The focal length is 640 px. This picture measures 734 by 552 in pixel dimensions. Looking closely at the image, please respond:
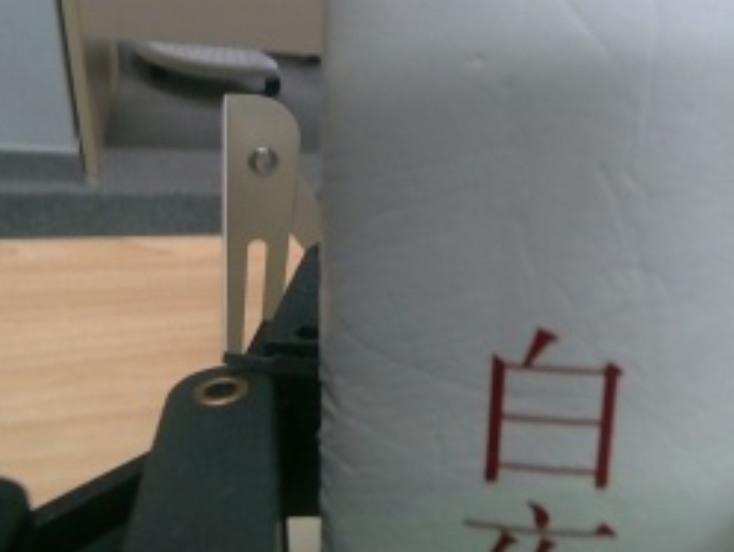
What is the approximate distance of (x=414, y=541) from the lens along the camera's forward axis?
6.7 cm

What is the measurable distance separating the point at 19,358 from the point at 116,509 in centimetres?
28.5

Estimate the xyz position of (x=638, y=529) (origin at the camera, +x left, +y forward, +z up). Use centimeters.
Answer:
(-2.7, 6.3, -2.5)

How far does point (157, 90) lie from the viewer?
1.708 m

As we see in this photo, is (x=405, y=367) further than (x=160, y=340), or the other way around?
(x=160, y=340)

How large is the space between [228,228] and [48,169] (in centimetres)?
129.3

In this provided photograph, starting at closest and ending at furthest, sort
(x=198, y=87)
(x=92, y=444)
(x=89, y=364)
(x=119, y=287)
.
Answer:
(x=92, y=444)
(x=89, y=364)
(x=119, y=287)
(x=198, y=87)

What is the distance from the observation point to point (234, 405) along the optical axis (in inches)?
2.89

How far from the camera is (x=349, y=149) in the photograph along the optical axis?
6.0cm

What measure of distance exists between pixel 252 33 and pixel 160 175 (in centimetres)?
36.4

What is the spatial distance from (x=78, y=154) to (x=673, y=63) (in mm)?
1459

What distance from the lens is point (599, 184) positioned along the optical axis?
54 mm

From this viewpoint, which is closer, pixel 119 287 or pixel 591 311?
pixel 591 311

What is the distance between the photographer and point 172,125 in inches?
62.29

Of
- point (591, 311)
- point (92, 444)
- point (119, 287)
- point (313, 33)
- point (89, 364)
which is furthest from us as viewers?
point (313, 33)

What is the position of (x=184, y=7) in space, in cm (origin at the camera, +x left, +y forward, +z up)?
(35.2, 124.8, 52.1)

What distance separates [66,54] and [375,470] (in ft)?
4.420

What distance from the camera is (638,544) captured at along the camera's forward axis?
0.063 meters

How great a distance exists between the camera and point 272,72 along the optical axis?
172.0 cm

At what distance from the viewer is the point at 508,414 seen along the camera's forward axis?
0.061 meters

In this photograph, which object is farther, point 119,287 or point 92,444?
point 119,287

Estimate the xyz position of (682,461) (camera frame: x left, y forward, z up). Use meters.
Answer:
(-0.031, 0.060, -0.018)
